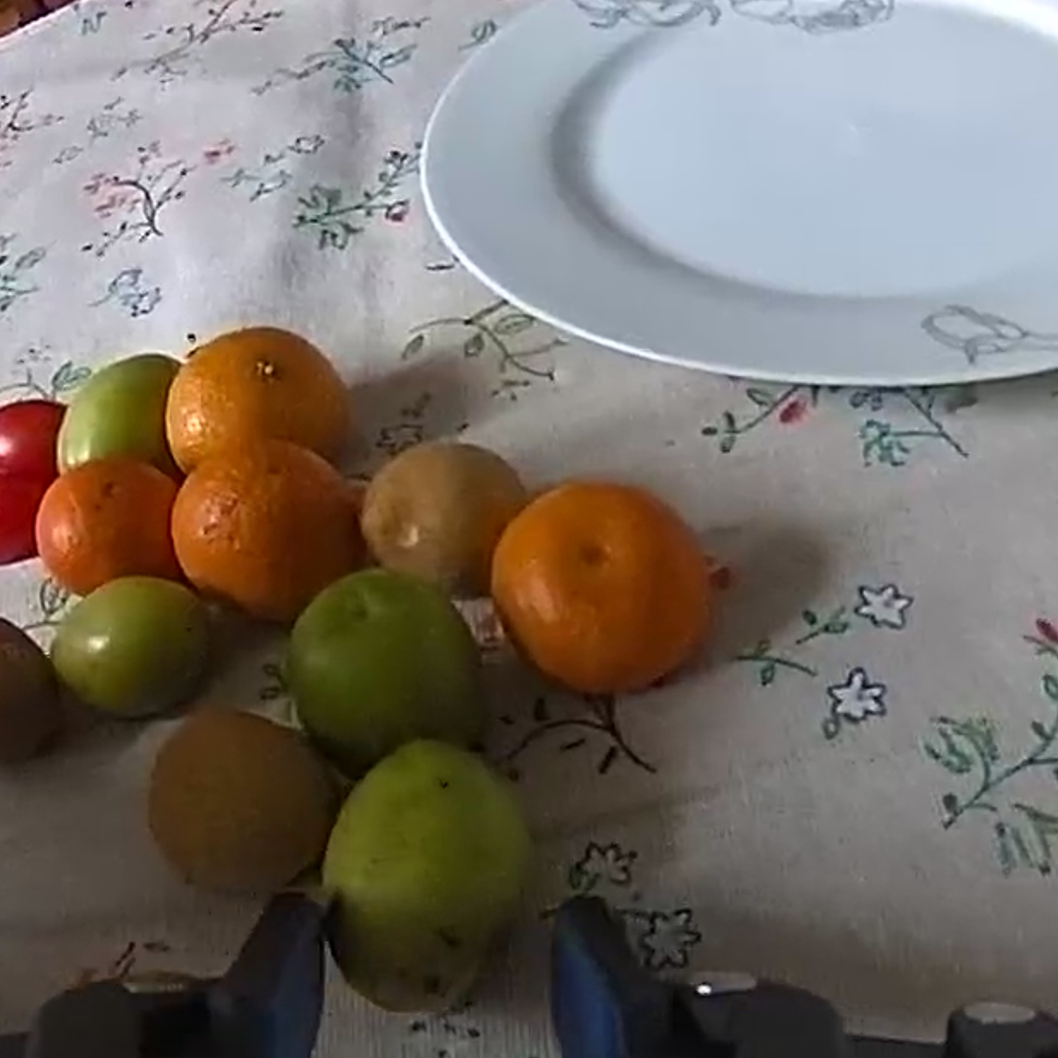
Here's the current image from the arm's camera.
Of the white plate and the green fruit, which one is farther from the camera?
the white plate

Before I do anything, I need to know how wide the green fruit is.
0.028 m

